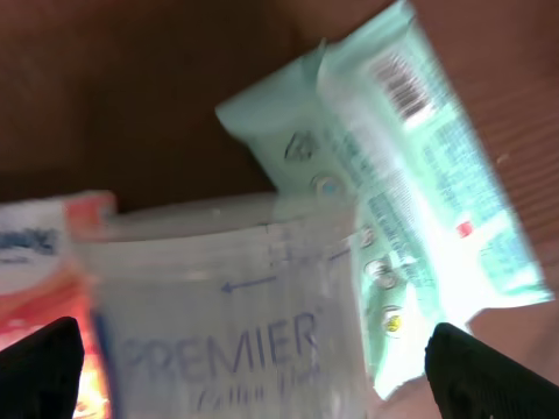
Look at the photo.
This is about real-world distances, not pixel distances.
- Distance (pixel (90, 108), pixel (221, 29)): 6 cm
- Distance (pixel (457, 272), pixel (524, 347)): 7 cm
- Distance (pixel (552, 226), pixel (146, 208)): 18 cm
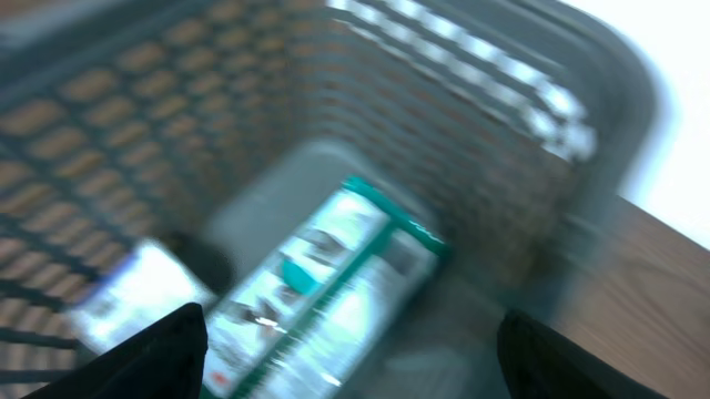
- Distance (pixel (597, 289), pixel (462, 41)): 36 cm
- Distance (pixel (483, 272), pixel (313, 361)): 20 cm
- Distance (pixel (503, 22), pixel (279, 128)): 25 cm
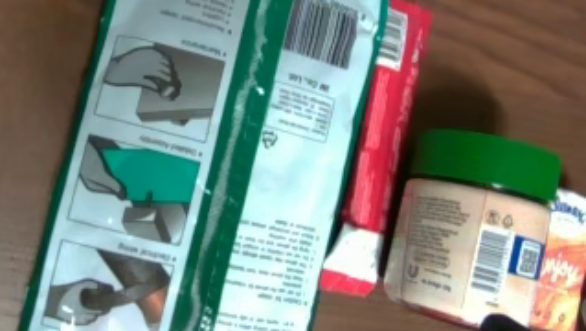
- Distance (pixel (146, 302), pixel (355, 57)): 15 cm
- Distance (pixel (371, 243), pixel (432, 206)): 4 cm
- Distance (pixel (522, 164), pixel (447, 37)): 9 cm
